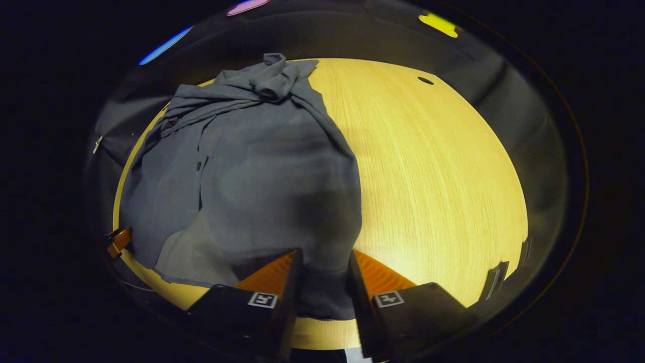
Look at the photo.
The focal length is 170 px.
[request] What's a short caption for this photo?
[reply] Gripper over a dark grey garment on a wooden table
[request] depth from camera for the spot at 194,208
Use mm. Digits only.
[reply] 152
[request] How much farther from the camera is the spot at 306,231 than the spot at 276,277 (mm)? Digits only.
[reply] 54
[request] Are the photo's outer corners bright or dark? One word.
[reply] Dark
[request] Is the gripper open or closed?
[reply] The gripper is open, with a gap between its two fingers.
